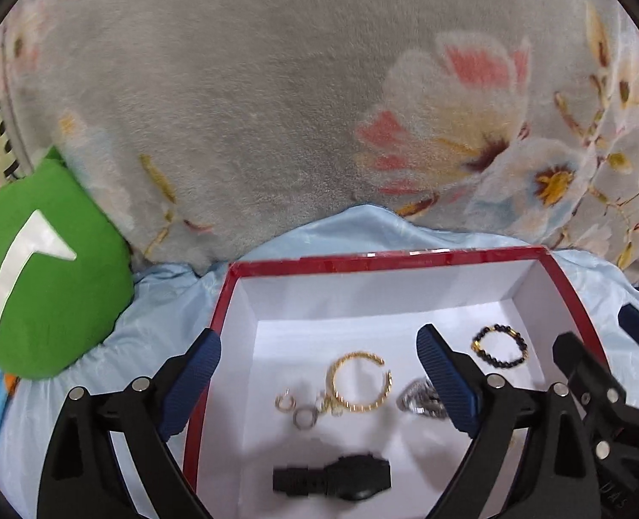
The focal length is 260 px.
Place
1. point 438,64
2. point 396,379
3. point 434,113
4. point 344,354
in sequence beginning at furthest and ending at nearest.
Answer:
1. point 344,354
2. point 396,379
3. point 434,113
4. point 438,64

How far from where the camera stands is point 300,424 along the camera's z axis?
0.661 feet

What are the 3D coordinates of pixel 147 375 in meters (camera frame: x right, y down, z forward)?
(-0.193, 0.132, 0.227)

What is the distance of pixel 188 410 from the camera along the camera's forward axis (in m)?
0.07

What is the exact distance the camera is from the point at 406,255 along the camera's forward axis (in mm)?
219

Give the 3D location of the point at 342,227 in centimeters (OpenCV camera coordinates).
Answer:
(2.5, -3.5, 28.9)

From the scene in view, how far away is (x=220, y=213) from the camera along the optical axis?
286mm

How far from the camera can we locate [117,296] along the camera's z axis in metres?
0.29

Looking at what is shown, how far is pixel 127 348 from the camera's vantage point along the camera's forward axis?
0.817ft

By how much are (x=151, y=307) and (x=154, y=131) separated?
208 millimetres

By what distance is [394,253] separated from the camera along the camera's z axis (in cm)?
22.0

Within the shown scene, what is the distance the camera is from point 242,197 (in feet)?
0.90

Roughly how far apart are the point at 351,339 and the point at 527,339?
0.699ft

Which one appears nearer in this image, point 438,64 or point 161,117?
point 438,64

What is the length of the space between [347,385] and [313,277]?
10.8 cm

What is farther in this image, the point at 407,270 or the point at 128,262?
the point at 128,262

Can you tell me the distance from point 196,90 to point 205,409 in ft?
0.83
